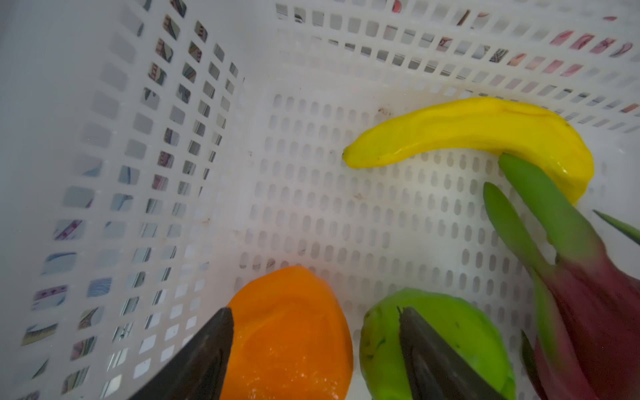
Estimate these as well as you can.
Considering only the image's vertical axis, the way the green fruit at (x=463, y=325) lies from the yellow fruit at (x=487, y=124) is down.
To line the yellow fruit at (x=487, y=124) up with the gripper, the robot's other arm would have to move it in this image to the left.
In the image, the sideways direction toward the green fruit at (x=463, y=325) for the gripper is right.
